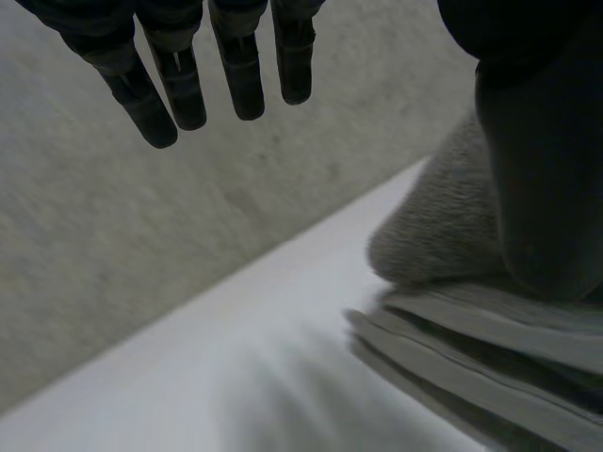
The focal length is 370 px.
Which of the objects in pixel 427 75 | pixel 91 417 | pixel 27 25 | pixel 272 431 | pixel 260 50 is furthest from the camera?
pixel 427 75

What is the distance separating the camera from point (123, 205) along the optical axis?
1.790 ft

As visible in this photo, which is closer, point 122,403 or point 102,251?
point 122,403

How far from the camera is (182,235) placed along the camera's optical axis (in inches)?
22.89

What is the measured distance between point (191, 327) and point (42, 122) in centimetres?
34.5

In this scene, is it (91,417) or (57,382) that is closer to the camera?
(91,417)

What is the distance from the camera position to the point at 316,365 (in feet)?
0.940

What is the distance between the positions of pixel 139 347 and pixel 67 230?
0.645 ft

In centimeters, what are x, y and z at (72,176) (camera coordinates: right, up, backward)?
(-32.4, 7.4, -51.7)

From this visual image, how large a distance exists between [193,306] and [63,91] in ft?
1.157

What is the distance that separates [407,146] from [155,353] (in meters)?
0.587

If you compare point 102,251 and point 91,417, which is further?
point 102,251

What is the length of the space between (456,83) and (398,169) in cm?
24.6

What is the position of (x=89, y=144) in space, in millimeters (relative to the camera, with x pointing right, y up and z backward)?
(-303, 121, -524)

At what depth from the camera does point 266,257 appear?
0.619 meters

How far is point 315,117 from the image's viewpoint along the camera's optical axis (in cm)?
66.2

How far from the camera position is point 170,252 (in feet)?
1.888

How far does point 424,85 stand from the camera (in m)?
0.756

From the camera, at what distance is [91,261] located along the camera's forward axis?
0.532m

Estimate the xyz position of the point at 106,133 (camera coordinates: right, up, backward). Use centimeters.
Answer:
(-28.3, 13.9, -53.2)

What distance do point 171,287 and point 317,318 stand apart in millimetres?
315

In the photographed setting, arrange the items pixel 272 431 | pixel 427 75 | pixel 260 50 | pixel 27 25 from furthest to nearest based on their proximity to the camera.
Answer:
pixel 427 75
pixel 260 50
pixel 27 25
pixel 272 431

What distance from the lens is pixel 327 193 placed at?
68.0 centimetres
